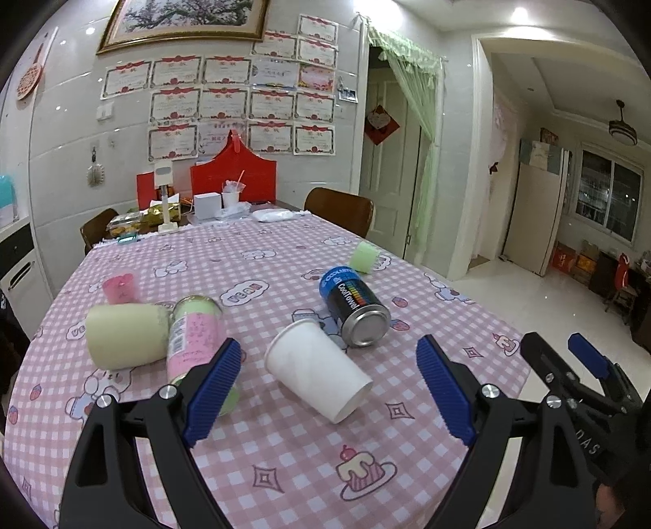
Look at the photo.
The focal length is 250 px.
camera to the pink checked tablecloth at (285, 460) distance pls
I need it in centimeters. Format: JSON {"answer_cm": 16.6}
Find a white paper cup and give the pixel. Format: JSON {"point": [317, 368]}
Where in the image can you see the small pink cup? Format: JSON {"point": [118, 287]}
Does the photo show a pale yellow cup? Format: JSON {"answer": true}
